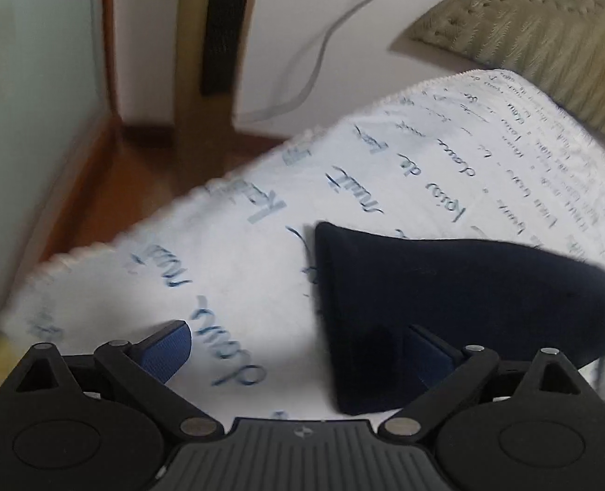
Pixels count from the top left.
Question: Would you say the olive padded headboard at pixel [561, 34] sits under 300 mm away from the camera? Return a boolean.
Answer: False

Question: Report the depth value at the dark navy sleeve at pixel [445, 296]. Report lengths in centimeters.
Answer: 19.4 cm.

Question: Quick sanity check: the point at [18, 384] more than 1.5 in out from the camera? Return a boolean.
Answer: True

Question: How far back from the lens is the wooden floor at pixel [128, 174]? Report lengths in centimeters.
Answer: 89.2 cm.

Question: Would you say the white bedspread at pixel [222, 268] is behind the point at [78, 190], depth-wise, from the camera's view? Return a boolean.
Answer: False

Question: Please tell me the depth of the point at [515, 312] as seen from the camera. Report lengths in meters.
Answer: 0.205 m.

